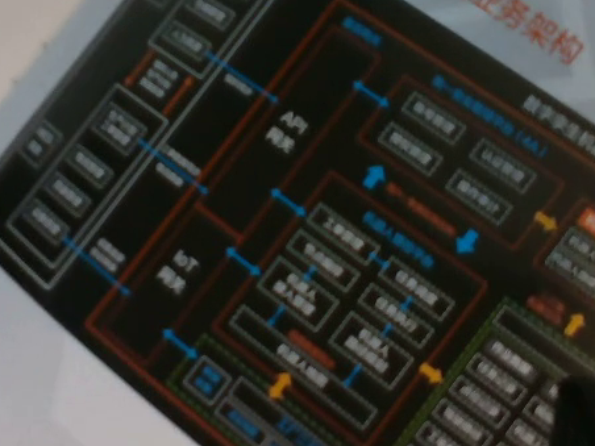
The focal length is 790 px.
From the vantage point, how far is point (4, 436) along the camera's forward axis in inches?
6.53

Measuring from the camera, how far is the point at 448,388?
0.153 meters

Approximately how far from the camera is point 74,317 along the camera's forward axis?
0.165m

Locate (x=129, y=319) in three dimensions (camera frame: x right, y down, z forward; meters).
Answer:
(-0.035, 0.020, 0.162)

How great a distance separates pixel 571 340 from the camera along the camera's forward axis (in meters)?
0.151

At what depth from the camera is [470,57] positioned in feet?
0.536

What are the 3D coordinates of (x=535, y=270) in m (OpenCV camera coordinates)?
(0.046, 0.009, 0.154)

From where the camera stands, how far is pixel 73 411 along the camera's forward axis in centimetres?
16.3

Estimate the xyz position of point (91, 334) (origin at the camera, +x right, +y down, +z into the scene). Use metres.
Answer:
(-0.043, 0.023, 0.164)

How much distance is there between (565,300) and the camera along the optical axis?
15.3cm

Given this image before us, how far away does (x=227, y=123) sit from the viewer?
166mm

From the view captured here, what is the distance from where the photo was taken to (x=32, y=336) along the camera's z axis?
166mm

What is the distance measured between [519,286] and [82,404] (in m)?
0.091
